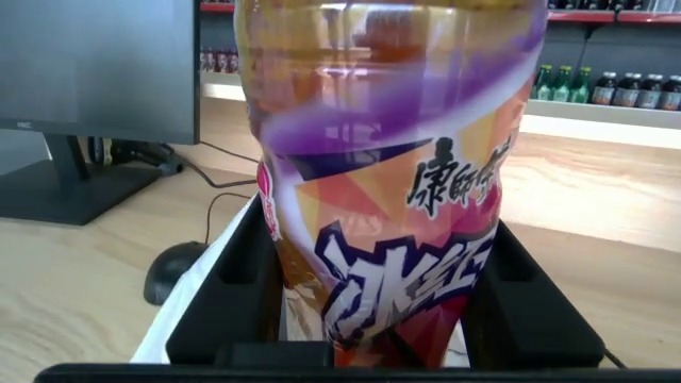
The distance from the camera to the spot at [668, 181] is 41.9 centimetres.
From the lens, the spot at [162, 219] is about 47.3 centimetres away.
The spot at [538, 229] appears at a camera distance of 48.3 centimetres.
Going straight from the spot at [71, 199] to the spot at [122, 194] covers 6.8 centimetres.
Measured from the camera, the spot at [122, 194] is 52.0 centimetres away.
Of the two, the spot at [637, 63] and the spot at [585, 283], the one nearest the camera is the spot at [585, 283].
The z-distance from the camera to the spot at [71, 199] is 50.3 centimetres.
